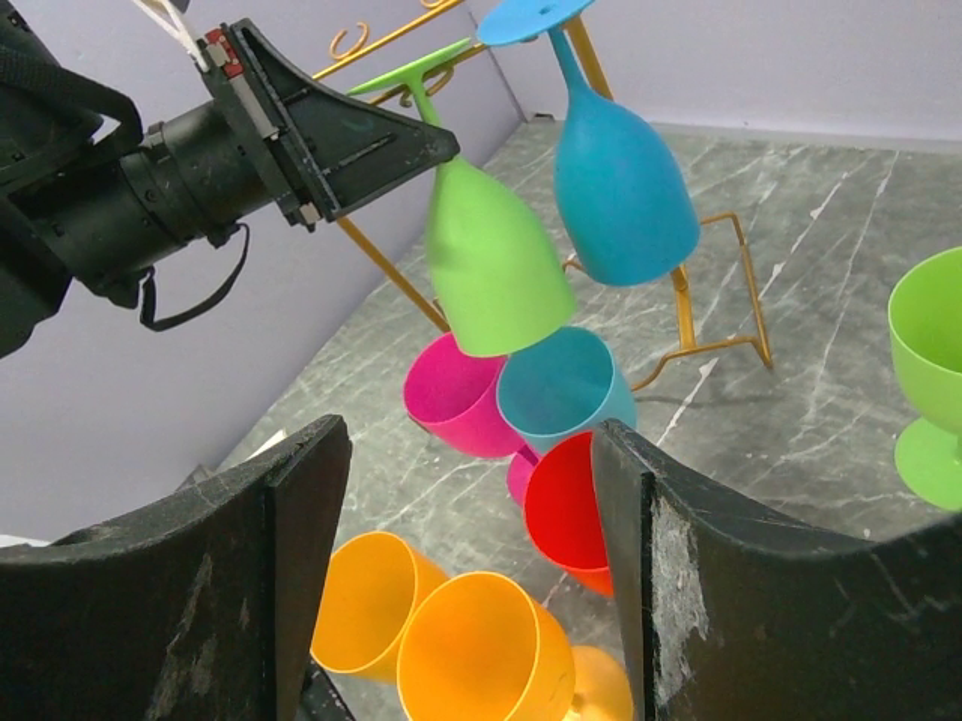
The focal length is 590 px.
Does the end effector need a leftward or rightward shift to align with the pink bowl near column 448, row 383? left
how far is the disc near column 926, row 451 away from the gripper tips
Measure in inches. Round it. Leave out the unit. 15
What forward distance along the gripper's pointing direction separates the fingertips from the pink bowl near column 448, row 383 in inches? Round it. Leave out the unit. 8
